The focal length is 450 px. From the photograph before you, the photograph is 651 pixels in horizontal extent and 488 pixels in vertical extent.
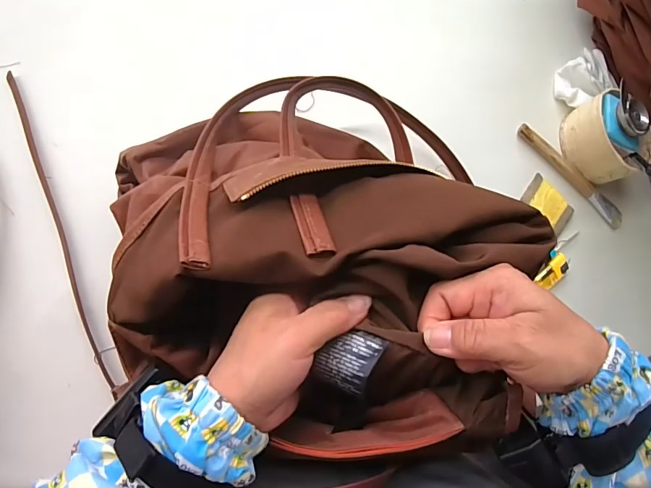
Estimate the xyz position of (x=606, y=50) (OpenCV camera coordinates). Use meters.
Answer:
(0.374, -0.250, 0.452)

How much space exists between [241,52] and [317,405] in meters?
0.355

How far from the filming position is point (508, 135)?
17.48 inches

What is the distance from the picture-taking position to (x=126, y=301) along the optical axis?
0.791ft

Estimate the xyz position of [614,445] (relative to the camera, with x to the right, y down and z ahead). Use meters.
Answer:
(0.174, 0.114, 0.199)

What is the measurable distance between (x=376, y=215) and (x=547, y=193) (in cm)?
28.9

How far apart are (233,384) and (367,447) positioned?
0.084m

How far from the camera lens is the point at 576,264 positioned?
17.24 inches

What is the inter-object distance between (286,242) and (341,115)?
0.781ft

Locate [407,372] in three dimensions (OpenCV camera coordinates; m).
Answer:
(0.046, 0.070, 0.234)

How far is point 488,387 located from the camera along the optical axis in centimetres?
23.0

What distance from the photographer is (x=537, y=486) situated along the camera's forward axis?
0.785 ft

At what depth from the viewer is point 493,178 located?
0.432 m

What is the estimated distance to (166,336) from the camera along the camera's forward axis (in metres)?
0.275

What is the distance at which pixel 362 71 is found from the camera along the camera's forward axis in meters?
0.437

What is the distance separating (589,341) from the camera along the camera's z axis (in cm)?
19.3
